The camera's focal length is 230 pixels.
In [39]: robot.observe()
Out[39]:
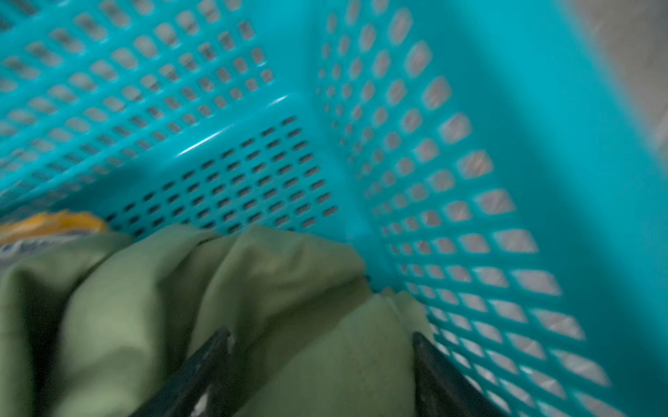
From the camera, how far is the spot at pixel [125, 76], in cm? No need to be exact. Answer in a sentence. It's 13cm away.
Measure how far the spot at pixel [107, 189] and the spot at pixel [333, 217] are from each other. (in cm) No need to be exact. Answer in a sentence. That's roughly 18cm.
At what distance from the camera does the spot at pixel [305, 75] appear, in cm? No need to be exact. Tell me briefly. About 17cm from the camera.
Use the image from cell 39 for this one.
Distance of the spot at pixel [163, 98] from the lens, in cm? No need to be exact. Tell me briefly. Around 15cm.
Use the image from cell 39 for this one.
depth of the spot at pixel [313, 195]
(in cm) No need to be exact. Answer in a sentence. It's roughly 18cm from the lens.
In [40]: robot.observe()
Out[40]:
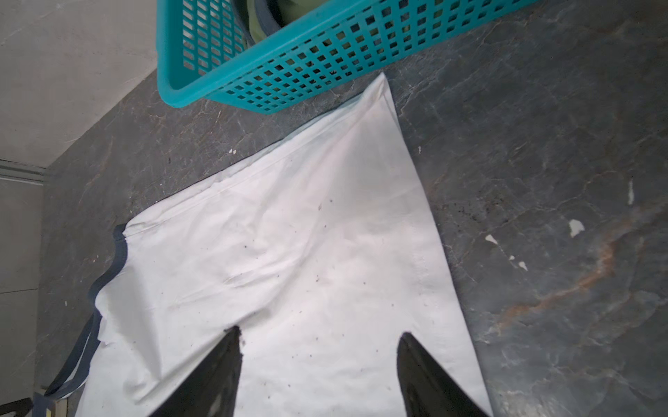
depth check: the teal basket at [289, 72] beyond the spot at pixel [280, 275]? No.
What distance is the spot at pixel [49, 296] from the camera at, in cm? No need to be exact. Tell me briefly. Close to 51cm.
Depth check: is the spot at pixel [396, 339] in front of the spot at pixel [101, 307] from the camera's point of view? Yes.
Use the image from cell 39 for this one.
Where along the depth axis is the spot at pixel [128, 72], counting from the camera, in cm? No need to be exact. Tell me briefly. About 13cm.
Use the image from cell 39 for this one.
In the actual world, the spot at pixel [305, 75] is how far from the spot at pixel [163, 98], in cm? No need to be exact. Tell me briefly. Somewhere around 9cm.
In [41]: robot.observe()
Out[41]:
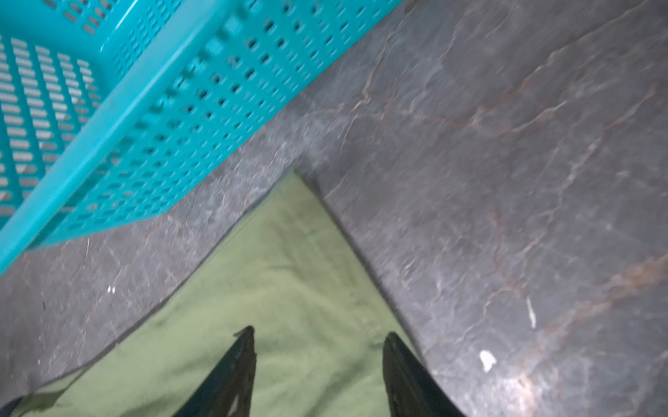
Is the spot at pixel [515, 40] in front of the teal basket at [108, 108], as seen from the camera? No.
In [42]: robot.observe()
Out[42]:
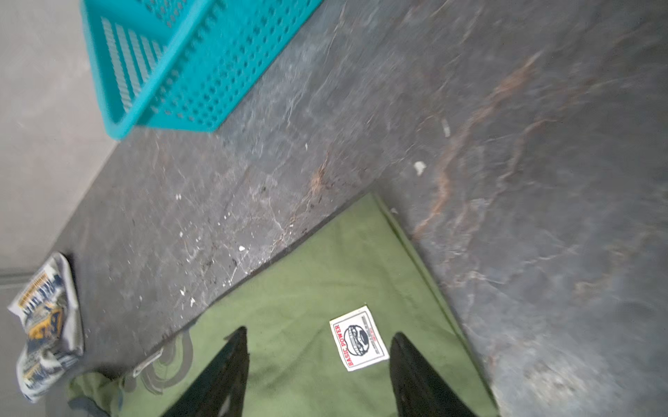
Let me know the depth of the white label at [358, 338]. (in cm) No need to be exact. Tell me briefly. 20cm or so.
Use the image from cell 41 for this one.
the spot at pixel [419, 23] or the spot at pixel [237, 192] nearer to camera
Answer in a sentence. It's the spot at pixel [419, 23].
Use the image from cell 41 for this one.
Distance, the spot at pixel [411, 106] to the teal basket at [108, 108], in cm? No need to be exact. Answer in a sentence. They're about 15cm apart.
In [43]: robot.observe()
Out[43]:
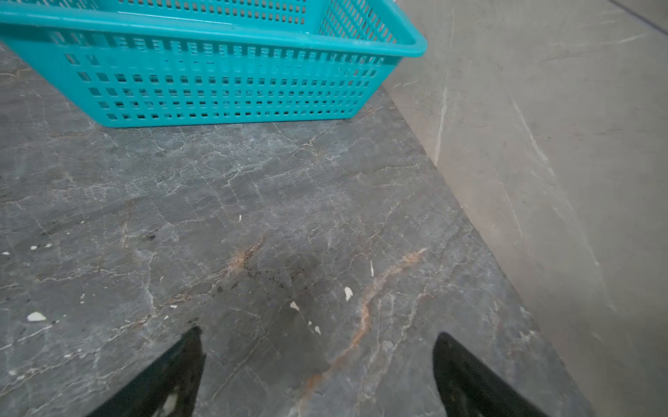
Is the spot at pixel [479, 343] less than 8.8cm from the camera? No.
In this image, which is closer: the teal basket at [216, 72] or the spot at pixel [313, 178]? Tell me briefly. Should be the teal basket at [216, 72].
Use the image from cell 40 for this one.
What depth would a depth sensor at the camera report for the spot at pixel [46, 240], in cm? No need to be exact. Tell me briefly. Estimated at 54cm.
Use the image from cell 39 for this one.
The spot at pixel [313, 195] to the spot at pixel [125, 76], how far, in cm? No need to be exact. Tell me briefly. Best guess: 13cm.
